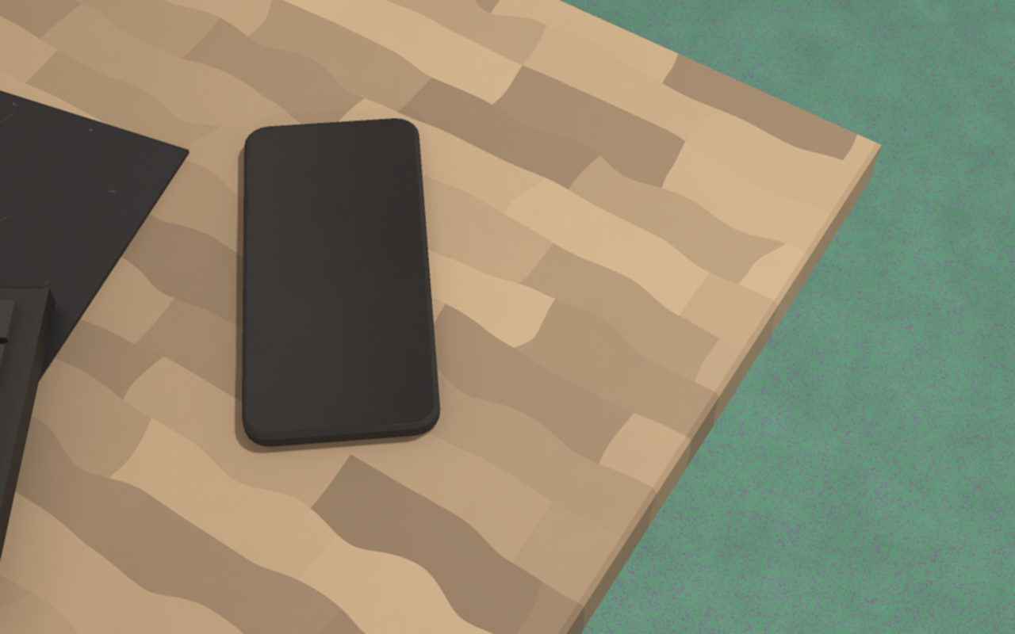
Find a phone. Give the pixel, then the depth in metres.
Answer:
(336,285), 0.562 metres

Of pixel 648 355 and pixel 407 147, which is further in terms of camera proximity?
pixel 407 147

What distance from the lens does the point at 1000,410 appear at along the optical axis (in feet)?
5.05

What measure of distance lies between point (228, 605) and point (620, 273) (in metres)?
0.19

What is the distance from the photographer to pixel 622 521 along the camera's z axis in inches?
20.38

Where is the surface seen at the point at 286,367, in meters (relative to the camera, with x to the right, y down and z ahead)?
(-0.080, 0.018, 0.542)

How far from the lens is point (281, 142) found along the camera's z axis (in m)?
0.60

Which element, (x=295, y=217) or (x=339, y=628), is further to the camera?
(x=295, y=217)

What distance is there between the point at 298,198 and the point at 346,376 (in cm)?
8.5

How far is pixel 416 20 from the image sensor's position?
0.65 m

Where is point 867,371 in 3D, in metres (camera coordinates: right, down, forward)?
(0.376, 0.057, 1.566)

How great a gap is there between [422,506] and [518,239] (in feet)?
0.40

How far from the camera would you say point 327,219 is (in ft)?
1.90

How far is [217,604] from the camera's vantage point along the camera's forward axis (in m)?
0.50

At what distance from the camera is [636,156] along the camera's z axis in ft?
2.00

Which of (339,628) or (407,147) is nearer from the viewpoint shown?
(339,628)

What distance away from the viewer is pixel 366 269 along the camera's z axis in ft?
1.86

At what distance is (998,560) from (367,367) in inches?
42.07
